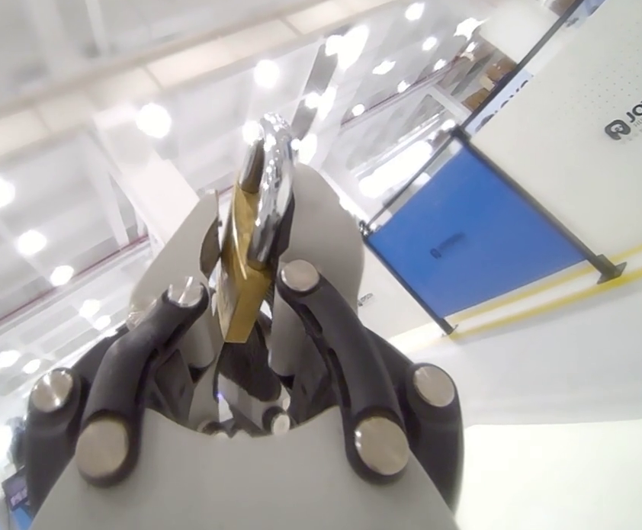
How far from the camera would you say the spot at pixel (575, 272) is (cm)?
246.9 centimetres
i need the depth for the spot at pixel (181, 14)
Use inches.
113.6 inches
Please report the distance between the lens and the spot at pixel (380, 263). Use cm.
374.4 centimetres
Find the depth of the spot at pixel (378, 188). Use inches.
248.9 inches
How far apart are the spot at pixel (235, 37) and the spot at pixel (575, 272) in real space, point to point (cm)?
310.5 centimetres
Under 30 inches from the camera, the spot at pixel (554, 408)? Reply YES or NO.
NO
